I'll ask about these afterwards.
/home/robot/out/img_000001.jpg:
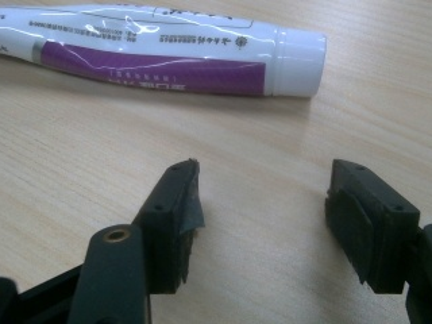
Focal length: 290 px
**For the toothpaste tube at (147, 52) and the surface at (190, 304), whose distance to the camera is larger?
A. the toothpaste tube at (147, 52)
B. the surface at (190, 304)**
A

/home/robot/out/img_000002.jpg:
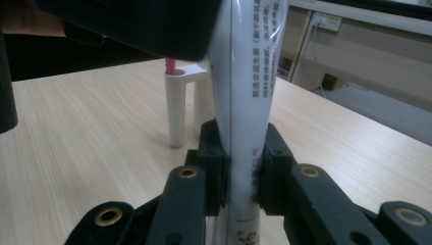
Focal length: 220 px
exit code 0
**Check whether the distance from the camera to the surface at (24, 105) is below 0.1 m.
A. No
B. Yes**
A

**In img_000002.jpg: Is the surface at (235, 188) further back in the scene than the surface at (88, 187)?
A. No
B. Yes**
A

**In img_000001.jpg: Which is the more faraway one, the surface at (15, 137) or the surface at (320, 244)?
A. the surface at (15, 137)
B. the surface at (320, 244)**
A

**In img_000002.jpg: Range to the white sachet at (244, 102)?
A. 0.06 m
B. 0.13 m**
A

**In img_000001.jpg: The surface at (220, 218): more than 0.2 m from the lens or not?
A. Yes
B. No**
B

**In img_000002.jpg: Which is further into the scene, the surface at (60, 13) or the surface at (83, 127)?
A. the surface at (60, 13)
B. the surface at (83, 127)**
B

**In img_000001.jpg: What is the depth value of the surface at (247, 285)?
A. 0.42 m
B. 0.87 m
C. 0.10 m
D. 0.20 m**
C

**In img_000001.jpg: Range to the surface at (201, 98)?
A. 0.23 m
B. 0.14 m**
B

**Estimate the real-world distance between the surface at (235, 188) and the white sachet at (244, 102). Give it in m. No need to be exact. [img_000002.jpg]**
0.03 m.

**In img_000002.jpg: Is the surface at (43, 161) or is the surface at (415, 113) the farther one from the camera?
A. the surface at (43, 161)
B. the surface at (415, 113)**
B

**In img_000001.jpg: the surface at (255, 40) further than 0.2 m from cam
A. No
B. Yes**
A

